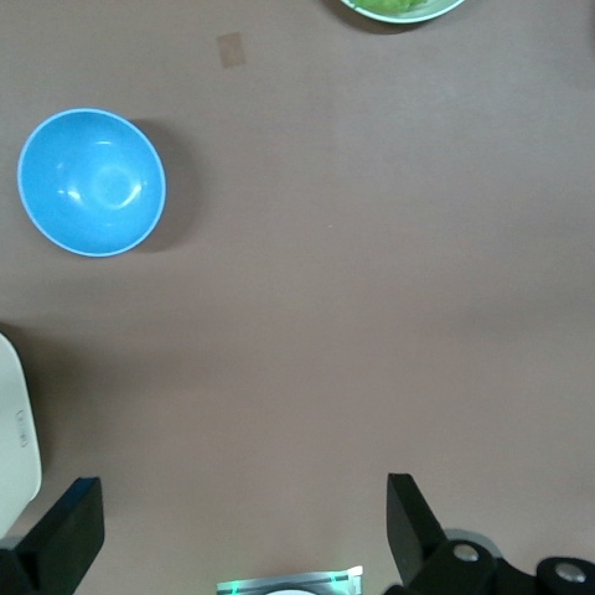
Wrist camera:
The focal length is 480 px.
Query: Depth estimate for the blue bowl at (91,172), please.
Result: Approx. 48.1 cm
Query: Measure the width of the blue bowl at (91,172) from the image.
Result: Approx. 13.1 cm
